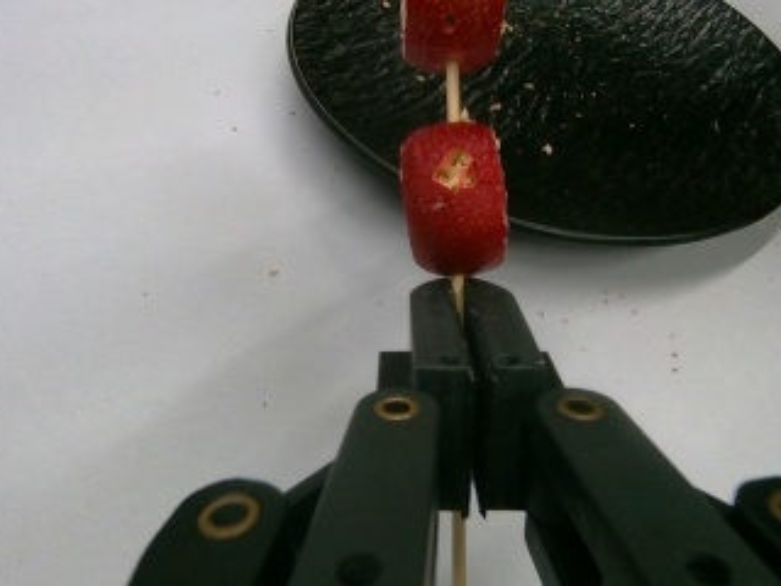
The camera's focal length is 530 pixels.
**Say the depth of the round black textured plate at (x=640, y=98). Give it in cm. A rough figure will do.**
22 cm

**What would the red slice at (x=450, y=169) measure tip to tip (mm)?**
26 mm

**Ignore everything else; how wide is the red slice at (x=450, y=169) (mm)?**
16 mm

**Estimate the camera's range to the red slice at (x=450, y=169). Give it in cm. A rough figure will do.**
8 cm

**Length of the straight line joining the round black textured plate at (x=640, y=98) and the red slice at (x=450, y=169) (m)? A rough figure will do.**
0.17 m

